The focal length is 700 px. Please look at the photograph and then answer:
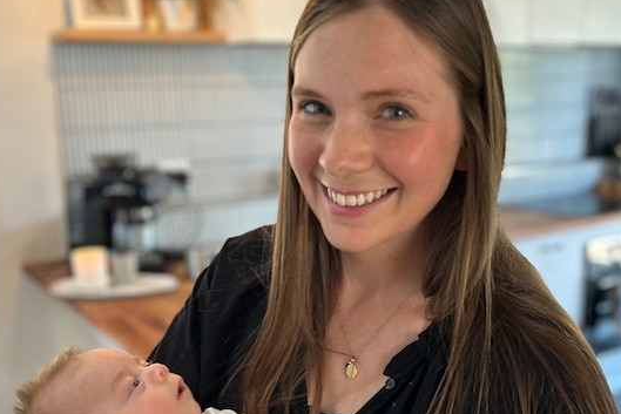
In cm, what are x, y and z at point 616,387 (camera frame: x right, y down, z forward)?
(158, 93, 359)

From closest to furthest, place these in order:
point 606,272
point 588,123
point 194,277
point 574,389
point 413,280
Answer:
1. point 574,389
2. point 413,280
3. point 194,277
4. point 606,272
5. point 588,123

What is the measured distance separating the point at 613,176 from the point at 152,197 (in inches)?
117

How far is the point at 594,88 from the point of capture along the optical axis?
4.23 m

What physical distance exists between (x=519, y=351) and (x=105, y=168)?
1.93 metres

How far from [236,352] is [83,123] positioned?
181 centimetres

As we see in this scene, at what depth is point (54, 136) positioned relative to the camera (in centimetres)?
262

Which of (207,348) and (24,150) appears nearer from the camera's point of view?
(207,348)

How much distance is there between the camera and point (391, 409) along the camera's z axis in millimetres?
954

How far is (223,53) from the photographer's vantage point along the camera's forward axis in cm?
292

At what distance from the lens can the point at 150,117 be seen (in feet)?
9.18

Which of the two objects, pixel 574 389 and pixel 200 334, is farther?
pixel 200 334

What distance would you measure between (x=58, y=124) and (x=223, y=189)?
716mm

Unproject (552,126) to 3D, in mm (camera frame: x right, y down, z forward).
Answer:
(1382, -459, 4075)

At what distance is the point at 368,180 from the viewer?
3.08 ft

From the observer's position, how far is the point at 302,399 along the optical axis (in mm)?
1028

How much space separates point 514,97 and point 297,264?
3073mm

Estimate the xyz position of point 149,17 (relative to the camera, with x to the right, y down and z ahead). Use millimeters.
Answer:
(-614, -722, 2727)

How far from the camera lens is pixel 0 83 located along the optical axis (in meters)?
2.49

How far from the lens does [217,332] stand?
113cm

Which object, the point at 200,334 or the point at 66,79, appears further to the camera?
the point at 66,79

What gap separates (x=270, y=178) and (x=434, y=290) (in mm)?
2118

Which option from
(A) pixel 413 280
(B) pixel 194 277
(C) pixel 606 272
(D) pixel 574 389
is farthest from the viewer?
(C) pixel 606 272
